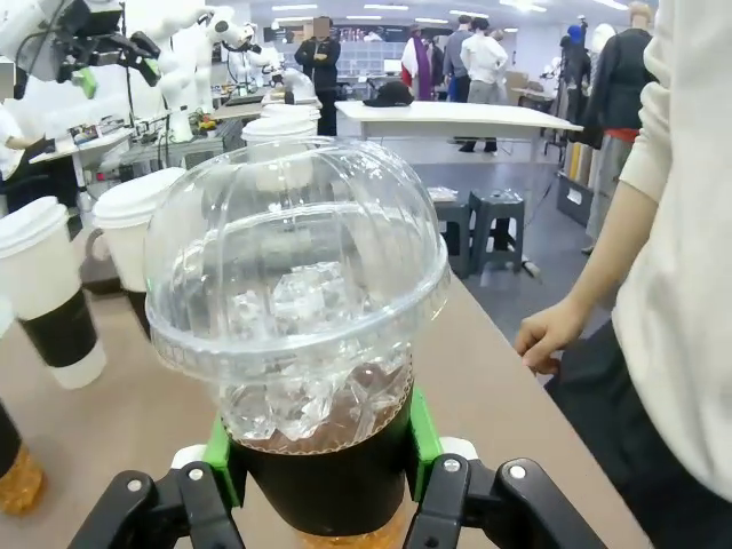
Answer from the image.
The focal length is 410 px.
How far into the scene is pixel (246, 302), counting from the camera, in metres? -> 0.08 m
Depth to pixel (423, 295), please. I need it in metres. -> 0.09 m
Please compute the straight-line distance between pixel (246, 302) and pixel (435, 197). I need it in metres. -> 2.10 m
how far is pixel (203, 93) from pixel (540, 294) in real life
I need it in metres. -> 2.45 m
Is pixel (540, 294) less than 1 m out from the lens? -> nope
